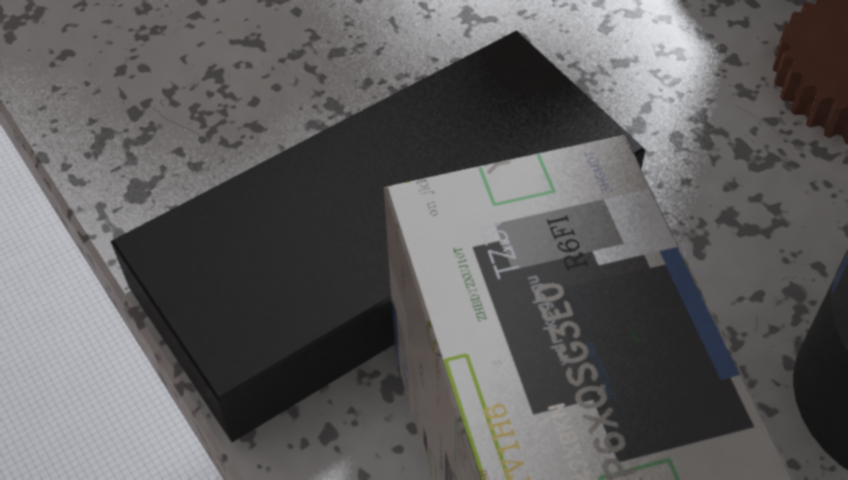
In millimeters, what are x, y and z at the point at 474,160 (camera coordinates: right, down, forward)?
(15, -23, 338)

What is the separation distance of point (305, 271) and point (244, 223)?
0.081 feet

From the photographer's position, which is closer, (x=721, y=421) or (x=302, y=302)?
(x=721, y=421)

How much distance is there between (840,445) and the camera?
30.2cm

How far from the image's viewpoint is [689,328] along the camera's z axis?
0.242 meters

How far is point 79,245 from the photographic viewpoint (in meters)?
0.376

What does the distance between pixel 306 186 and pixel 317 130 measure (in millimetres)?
50

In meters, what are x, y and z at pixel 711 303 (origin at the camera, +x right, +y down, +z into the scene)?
(0.084, 0.019, 0.338)

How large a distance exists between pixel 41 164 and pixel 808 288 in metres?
0.242

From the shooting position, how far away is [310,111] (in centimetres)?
38.4

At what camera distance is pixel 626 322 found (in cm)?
24.3

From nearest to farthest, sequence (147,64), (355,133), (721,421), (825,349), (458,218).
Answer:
(721,421) < (458,218) < (825,349) < (355,133) < (147,64)

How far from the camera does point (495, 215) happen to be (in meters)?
0.260

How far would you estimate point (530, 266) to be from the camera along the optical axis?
0.252m

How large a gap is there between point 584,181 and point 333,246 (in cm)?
8.4

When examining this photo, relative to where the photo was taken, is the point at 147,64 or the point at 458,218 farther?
the point at 147,64

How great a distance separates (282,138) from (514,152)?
8.2cm

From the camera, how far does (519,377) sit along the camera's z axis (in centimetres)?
23.6

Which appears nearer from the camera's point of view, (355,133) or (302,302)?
(302,302)

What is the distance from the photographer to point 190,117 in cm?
38.3

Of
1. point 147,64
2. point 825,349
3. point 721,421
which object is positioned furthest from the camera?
point 147,64

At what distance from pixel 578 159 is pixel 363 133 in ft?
0.307

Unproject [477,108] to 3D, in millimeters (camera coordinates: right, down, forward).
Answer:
(16, -40, 350)
